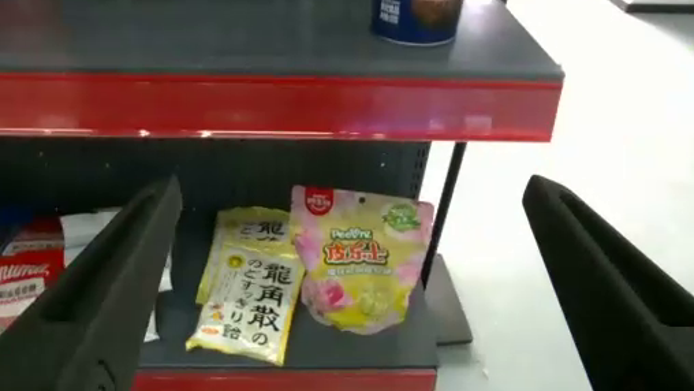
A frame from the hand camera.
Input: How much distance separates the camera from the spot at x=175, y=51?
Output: I'd say 29.9 cm.
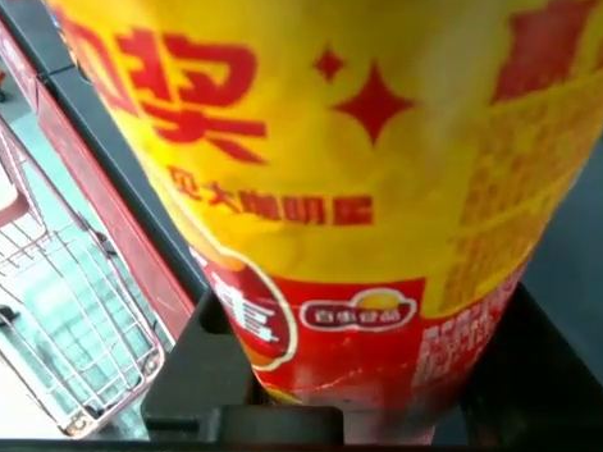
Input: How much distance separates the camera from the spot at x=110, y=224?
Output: I'd say 30.9 cm.
